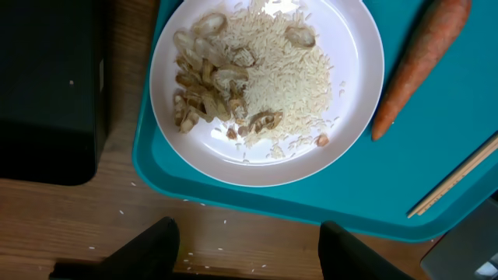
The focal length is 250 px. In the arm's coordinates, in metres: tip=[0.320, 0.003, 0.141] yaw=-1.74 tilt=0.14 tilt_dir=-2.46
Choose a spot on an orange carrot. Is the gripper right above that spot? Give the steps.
Orange carrot: pixel (445, 18)
Where the gripper would land: (233, 102)
Gap right in the picture ≈ 0.153 m
Gap up in the picture ≈ 0.062 m
Picture right, in the arm's axes = (cos(yaw), sin(yaw)) = (cos(-1.74), sin(-1.74)) = (-0.168, -0.986)
Picture up, in the arm's axes = (-sin(yaw), cos(yaw)) = (0.986, -0.168)
Move = gap right · picture right + gap up · picture up = 0.153 · (-0.168, -0.986) + 0.062 · (0.986, -0.168) = (0.035, -0.161) m
Goal = tip + move = (0.320, 0.003) + (0.035, -0.161) = (0.355, -0.158) m
Length of the move = √(0.035² + (-0.161)²) = 0.165 m
Lined up (within 0.02 m)? 0.165 ≥ 0.02, so no
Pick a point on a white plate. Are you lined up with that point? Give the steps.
White plate: pixel (341, 20)
Where the gripper would land: (233, 102)
Gap right in the picture ≈ 0.083 m
Gap up in the picture ≈ 0.058 m
Picture right, in the arm's axes = (cos(yaw), sin(yaw)) = (cos(-1.74), sin(-1.74)) = (-0.168, -0.986)
Picture up, in the arm's axes = (-sin(yaw), cos(yaw)) = (0.986, -0.168)
Move = gap right · picture right + gap up · picture up = 0.083 · (-0.168, -0.986) + 0.058 · (0.986, -0.168) = (0.043, -0.092) m
Goal = tip + move = (0.320, 0.003) + (0.043, -0.092) = (0.363, -0.089) m
Length of the move = √(0.043² + (-0.092)²) = 0.102 m
Lined up (within 0.02 m)? 0.102 ≥ 0.02, so no
